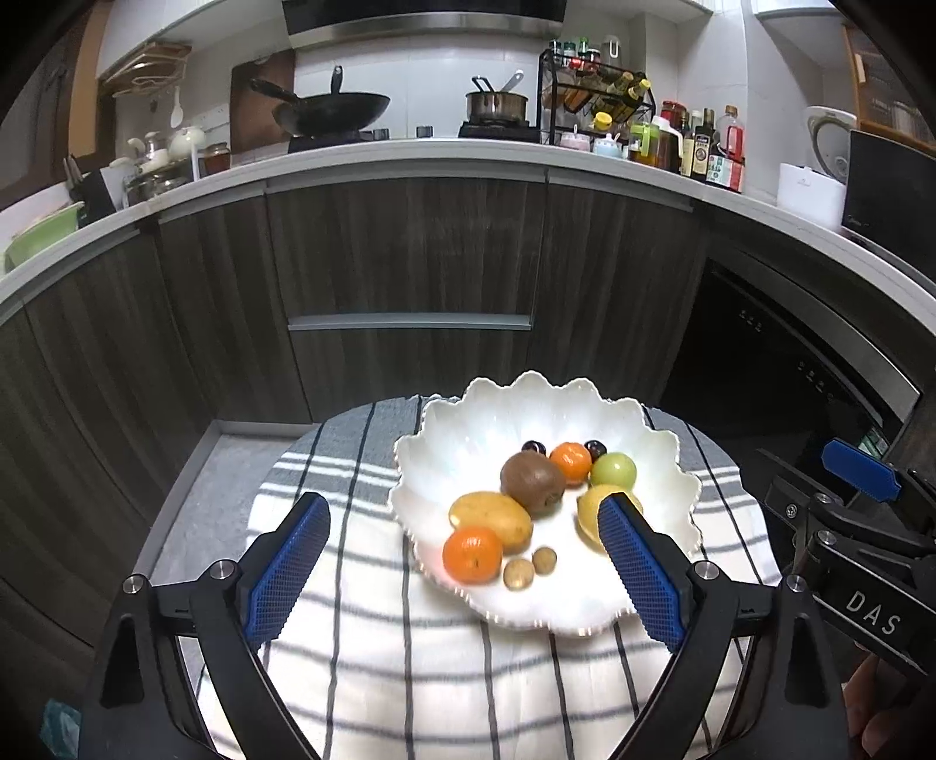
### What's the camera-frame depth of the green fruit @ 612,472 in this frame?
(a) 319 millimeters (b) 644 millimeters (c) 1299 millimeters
a

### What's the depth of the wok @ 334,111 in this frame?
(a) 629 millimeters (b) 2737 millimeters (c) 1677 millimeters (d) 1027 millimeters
a

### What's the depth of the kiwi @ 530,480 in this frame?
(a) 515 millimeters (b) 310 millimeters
b

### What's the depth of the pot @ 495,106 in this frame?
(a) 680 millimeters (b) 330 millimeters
a

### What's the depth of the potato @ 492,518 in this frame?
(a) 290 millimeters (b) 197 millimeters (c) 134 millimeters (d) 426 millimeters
a

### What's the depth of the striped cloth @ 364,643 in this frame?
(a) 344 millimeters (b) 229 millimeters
b

